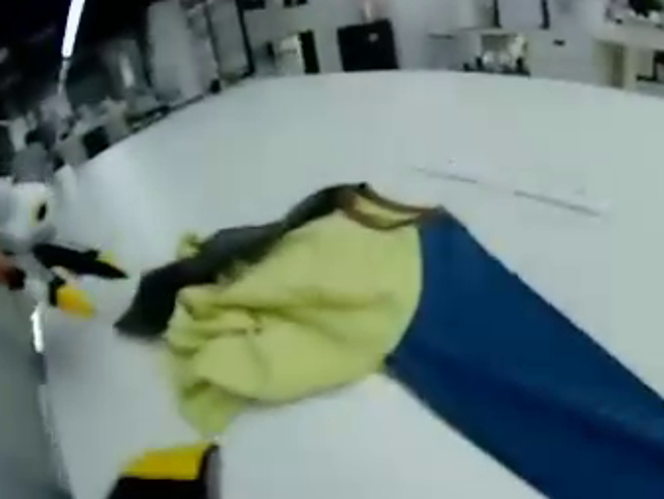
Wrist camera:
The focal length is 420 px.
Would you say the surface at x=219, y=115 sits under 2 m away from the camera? Yes
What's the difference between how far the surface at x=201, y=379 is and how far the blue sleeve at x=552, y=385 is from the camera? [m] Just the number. 0.088
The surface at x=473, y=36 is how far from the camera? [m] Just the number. 2.469
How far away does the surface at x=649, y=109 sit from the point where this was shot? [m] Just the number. 0.624
